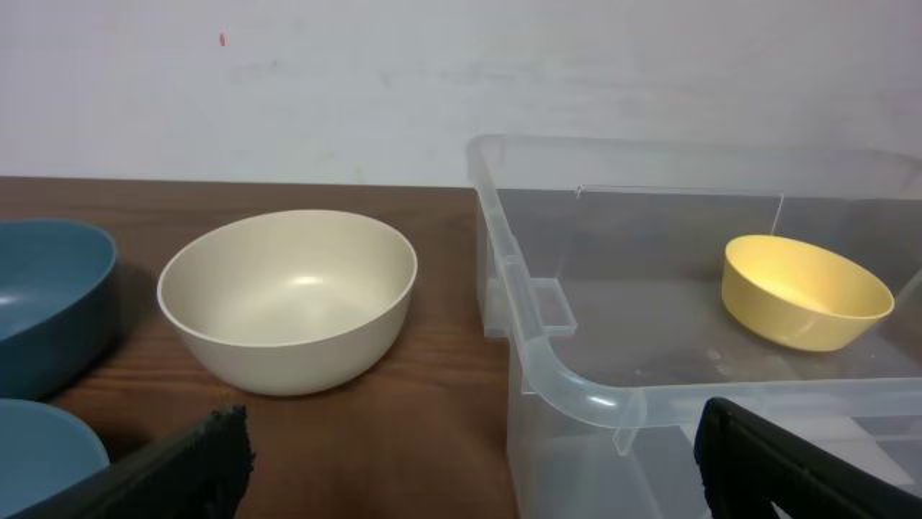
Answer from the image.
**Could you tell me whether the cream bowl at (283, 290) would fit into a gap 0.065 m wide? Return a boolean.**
False

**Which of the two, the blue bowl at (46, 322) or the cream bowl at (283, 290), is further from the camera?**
cream bowl

